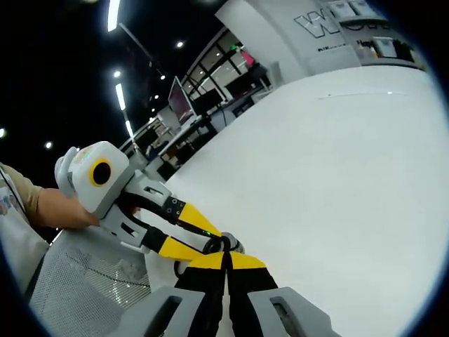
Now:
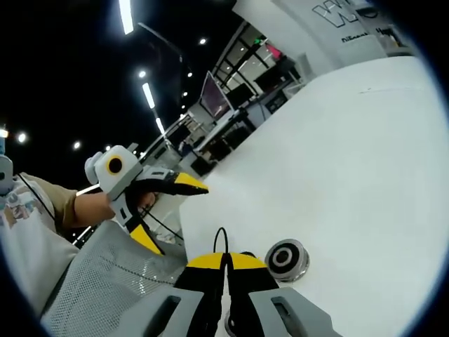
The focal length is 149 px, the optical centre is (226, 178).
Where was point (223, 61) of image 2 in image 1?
[197, 65]
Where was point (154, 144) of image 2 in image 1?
[123, 147]
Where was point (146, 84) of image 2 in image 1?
[119, 85]
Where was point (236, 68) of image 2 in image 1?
[209, 73]
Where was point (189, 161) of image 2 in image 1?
[156, 165]
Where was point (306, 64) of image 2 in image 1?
[278, 72]
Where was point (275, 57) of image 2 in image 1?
[248, 64]
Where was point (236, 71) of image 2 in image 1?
[209, 76]
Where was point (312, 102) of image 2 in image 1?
[272, 109]
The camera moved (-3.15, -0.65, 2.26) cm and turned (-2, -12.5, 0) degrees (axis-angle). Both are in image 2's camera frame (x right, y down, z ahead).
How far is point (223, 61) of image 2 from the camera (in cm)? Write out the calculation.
In image 1: (197, 65)
Lens distortion: too large to triangulate
Depth by eye ≈ 297.9 cm
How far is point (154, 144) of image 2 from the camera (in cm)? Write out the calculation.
In image 1: (123, 147)
Lens distortion: too large to triangulate
Depth by eye ≈ 410.8 cm
